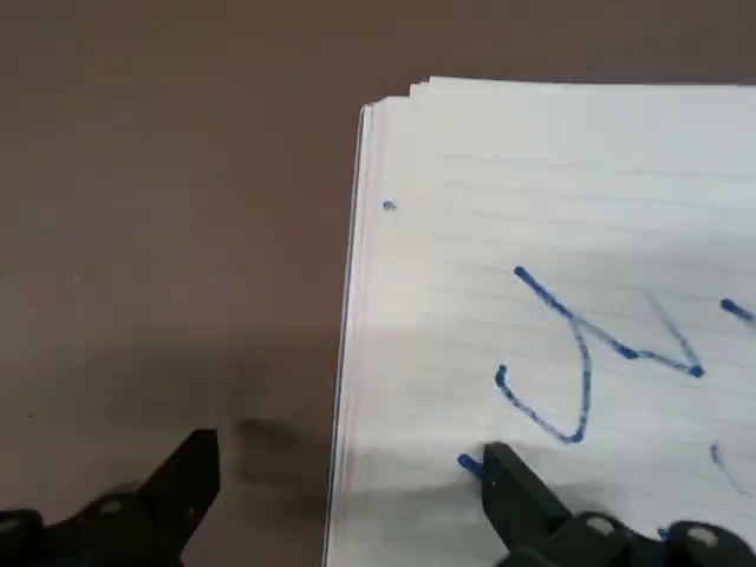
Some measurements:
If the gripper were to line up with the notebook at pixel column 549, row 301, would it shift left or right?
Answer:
right
